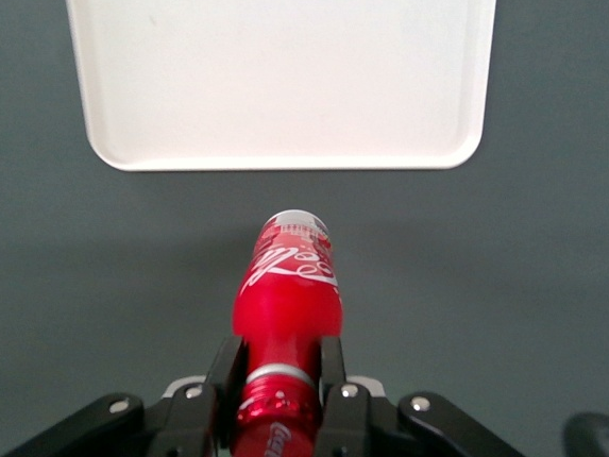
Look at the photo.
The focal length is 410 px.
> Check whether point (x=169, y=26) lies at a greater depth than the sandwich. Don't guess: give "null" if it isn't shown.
null
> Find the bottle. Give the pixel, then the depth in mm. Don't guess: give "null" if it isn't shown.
(x=286, y=292), 166 mm
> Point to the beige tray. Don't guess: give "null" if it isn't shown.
(x=282, y=57)
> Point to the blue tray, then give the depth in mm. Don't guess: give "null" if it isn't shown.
null
